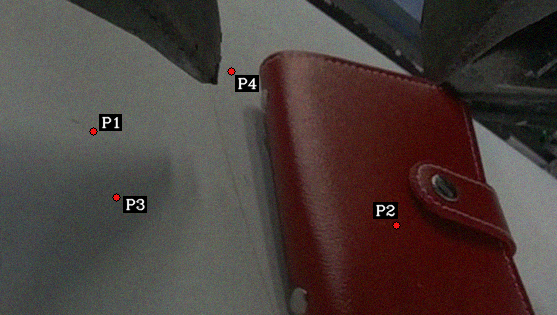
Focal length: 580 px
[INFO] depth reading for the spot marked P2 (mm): 155
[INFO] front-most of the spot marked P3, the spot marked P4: spot marked P3
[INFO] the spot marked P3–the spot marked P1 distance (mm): 18
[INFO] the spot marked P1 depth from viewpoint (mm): 134
